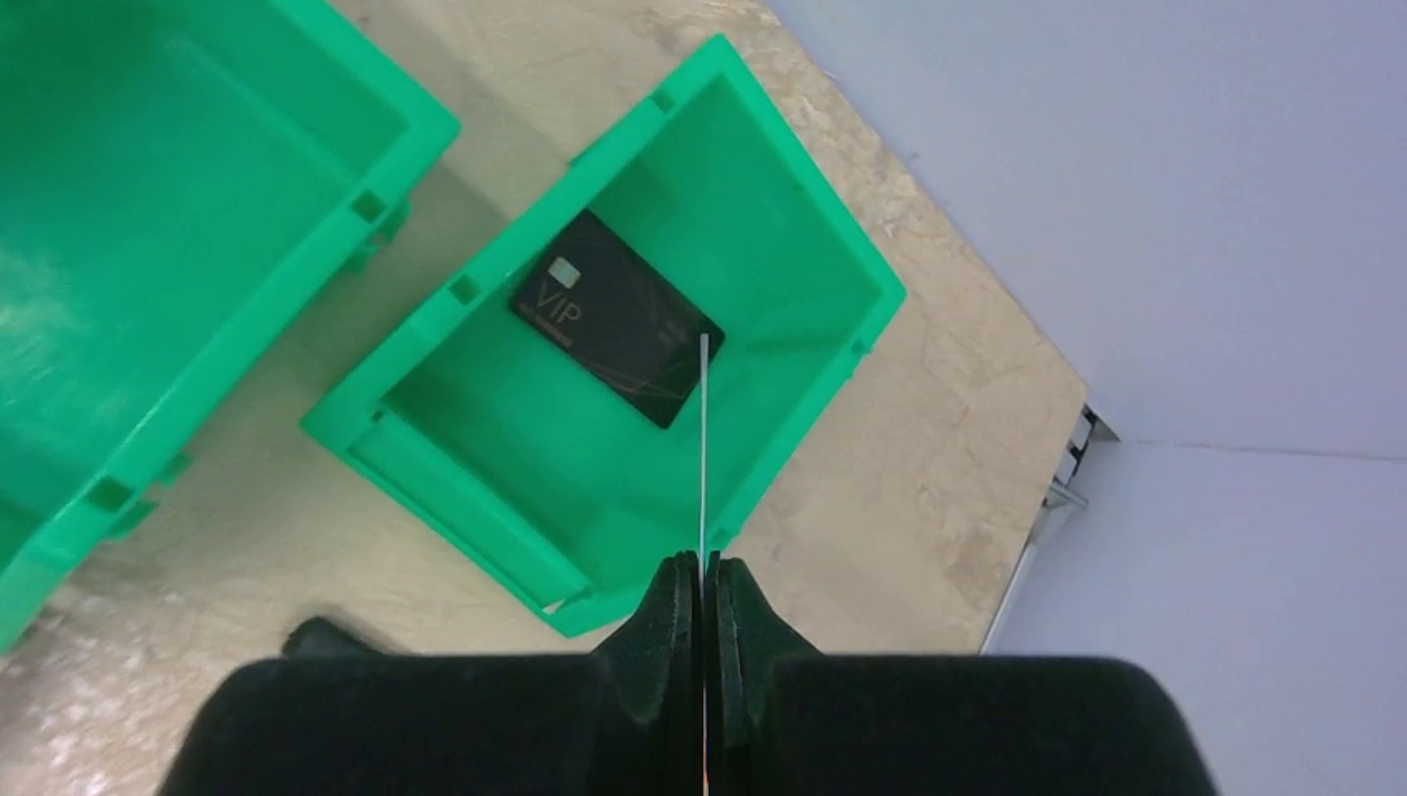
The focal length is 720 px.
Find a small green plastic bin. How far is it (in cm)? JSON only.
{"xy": [221, 141], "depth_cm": 23.2}
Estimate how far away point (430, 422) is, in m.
0.27
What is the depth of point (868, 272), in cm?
27.6
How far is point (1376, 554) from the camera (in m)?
0.37
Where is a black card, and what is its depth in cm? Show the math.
Pixel: (593, 299)
Opposite edges: (585, 365), (657, 275)
Span in pixels = sqrt((657 - 585)**2 + (365 - 275)**2) = 115 px
Real span ~ 5.1 cm
Distance = focal length * real span / span in pixels = 720 * 5.1 / 115 = 31.9 cm
